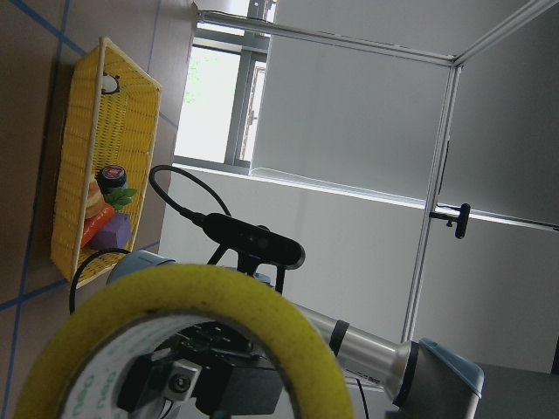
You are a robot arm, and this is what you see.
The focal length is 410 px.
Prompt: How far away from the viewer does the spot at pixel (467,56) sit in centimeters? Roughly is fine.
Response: The spot at pixel (467,56) has a depth from the camera of 133 centimeters.

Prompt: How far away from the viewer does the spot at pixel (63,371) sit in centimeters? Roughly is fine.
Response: The spot at pixel (63,371) has a depth from the camera of 14 centimeters.

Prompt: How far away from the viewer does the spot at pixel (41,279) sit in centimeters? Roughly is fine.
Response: The spot at pixel (41,279) has a depth from the camera of 66 centimeters.

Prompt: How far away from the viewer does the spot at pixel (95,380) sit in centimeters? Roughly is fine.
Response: The spot at pixel (95,380) has a depth from the camera of 16 centimeters.

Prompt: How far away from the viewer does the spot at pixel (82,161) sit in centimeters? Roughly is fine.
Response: The spot at pixel (82,161) has a depth from the camera of 63 centimeters.

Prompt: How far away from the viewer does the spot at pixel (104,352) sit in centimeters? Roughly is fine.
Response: The spot at pixel (104,352) has a depth from the camera of 15 centimeters.

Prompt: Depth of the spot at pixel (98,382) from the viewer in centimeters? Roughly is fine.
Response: The z-distance from the camera to the spot at pixel (98,382) is 17 centimeters.

